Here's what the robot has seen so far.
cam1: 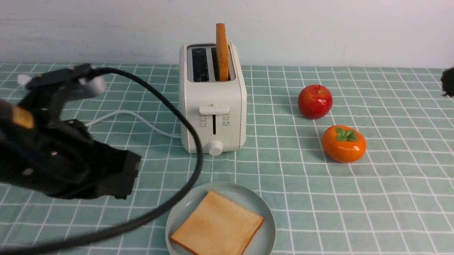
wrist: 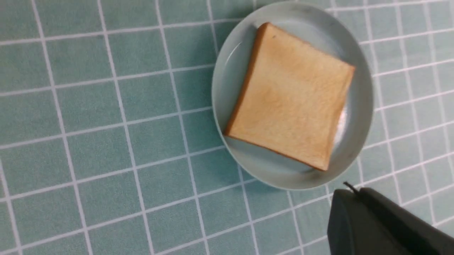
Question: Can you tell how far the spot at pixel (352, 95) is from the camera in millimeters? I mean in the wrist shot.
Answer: 361

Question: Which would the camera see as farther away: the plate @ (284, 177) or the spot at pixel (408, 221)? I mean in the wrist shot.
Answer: plate @ (284, 177)

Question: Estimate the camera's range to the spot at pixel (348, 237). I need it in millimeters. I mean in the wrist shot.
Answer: 91

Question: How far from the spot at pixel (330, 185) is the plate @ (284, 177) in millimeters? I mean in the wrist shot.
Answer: 69

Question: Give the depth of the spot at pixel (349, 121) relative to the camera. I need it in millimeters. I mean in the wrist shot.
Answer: 357

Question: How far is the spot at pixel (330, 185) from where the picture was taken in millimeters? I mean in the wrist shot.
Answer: 373

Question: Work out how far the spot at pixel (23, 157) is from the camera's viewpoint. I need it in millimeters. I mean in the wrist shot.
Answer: 248

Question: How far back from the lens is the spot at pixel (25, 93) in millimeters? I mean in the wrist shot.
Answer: 249

